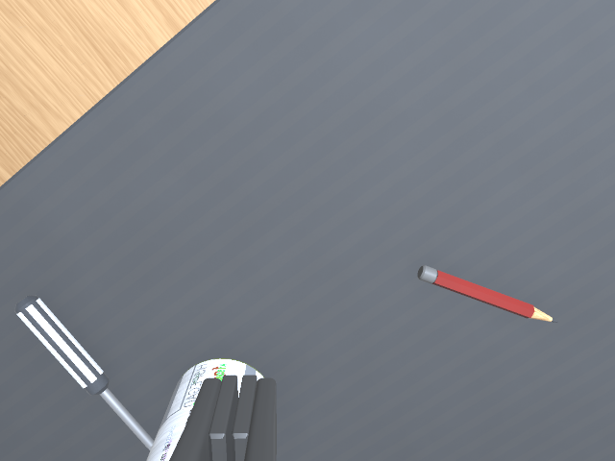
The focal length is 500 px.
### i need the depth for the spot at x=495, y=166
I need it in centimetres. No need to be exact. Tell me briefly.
About 29 cm from the camera.

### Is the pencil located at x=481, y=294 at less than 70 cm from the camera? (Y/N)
Y

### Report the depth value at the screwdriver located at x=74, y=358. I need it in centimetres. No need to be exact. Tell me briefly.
Roughly 31 cm.

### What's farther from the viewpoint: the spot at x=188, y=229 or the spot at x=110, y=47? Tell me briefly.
The spot at x=110, y=47 sits farther back.

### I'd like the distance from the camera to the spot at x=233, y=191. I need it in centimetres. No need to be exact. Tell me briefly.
I'd say 29 cm.

